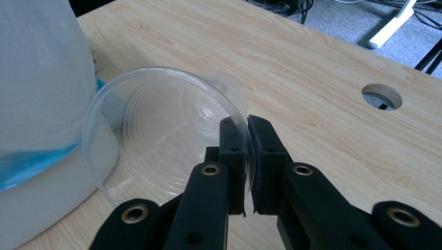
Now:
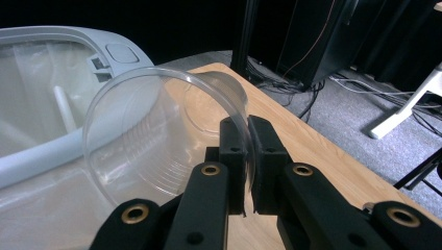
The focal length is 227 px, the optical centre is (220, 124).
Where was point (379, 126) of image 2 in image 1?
[378, 34]
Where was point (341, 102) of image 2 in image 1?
[333, 18]
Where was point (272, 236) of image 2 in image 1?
hidden
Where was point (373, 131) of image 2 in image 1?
[372, 41]
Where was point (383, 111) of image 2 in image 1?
[380, 18]
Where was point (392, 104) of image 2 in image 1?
[390, 8]
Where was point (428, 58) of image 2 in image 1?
out of view
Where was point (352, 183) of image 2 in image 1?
[348, 68]
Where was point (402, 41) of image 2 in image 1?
out of view
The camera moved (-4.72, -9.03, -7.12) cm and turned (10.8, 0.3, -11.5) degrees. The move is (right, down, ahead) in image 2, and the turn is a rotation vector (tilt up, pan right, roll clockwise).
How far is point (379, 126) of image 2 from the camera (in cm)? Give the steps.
In image 1: (378, 34)
Lens distortion: small
With the camera's turn undone = (378, 34) rotated by (-10.8, -0.3, 11.5) degrees = (380, 111)
Disparity in y = 111 − 126 = -15 px
Pixels from centre = 111 − 124 = -13 px
Depth = (focal length × move down − pixels from centre × move ahead) / disparity = (227 × (-9.03) − (-13) × (-7.12)) / (-15) = (-2049.81 − 92.56) / (-15) = -2142.37 / (-15) = 142.8 cm
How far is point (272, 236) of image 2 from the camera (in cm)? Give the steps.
In image 1: hidden, so can't triangulate
Depth ≈ 34.0 cm
